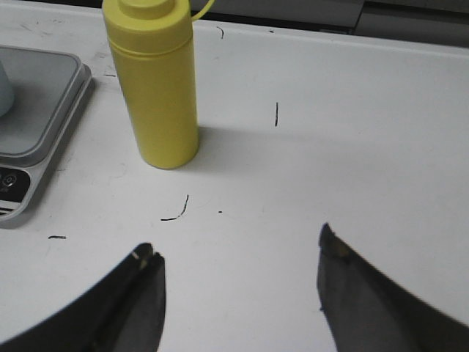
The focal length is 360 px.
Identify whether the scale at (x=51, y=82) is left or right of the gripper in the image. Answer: left
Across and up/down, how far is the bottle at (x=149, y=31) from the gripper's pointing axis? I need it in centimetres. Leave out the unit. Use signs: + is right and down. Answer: (-6.0, -7.1)
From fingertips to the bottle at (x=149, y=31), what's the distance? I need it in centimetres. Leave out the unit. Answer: 18.7
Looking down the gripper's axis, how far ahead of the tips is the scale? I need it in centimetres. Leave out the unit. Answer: 29.1
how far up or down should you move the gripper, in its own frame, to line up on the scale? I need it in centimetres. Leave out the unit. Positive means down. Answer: -2.0
